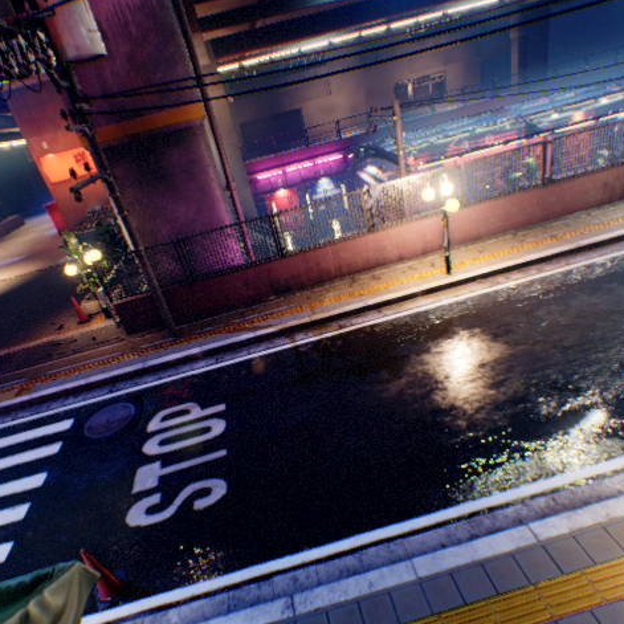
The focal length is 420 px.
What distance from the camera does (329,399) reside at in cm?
779

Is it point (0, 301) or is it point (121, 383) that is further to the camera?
point (0, 301)

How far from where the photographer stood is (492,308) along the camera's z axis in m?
9.44

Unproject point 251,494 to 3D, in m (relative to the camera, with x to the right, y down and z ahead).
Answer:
(-0.92, 2.73, 6.19)

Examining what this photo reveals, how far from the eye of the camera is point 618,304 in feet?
28.2

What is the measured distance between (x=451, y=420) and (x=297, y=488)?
2628 millimetres

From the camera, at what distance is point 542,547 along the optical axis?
4526 millimetres

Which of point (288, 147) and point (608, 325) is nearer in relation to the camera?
point (608, 325)

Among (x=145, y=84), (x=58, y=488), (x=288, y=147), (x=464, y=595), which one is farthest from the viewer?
(x=288, y=147)

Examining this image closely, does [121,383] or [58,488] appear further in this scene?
[121,383]

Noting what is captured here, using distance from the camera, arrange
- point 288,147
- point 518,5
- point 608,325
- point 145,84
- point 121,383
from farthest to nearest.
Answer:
point 288,147
point 518,5
point 145,84
point 121,383
point 608,325

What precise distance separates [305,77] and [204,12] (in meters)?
38.1

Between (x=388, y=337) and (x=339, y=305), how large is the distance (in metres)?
1.83

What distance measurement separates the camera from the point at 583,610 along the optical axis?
396 cm

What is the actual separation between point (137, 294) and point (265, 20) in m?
14.8

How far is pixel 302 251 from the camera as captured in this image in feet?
37.6

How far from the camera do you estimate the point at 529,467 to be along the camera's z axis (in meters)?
5.69

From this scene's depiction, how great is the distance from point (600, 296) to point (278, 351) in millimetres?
6877

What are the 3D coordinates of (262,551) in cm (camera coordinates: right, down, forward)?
(-64, 310, 533)

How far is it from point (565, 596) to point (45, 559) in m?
6.60

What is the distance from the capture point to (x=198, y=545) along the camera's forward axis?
5603 millimetres

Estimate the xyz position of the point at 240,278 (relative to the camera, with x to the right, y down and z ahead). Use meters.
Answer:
(-1.97, -0.88, 11.53)

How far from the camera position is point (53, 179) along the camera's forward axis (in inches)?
1031
